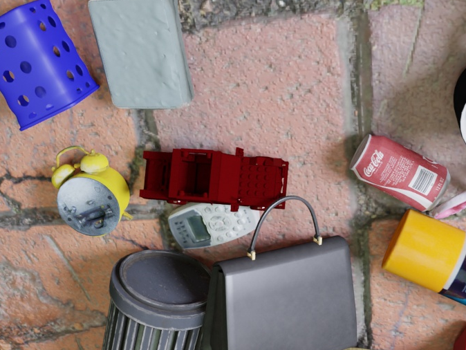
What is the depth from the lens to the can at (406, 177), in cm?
68.7
